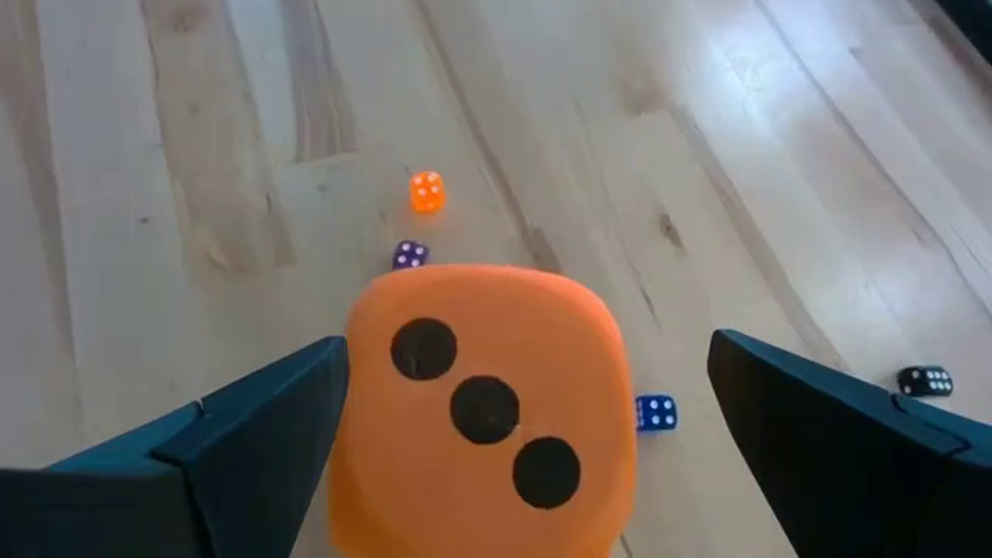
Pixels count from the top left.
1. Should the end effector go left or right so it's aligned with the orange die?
left
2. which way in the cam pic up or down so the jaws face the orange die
down
